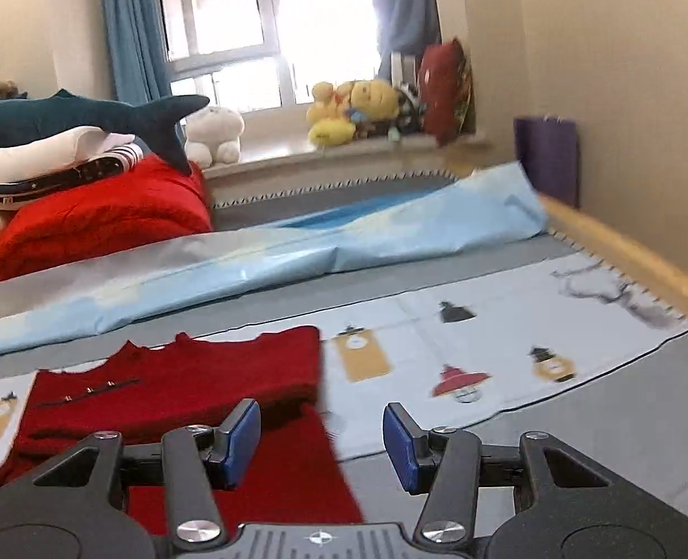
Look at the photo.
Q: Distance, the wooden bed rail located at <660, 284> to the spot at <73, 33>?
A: 1.946 metres
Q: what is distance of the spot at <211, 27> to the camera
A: 1.857 metres
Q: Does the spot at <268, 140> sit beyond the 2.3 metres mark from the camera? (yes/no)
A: no
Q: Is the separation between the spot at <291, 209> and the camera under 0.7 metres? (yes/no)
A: no
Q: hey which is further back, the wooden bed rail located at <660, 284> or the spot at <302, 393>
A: the wooden bed rail located at <660, 284>
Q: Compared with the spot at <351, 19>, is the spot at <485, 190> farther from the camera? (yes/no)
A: no
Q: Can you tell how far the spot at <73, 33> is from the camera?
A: 1.156 metres
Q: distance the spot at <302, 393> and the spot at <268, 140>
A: 1.379 metres
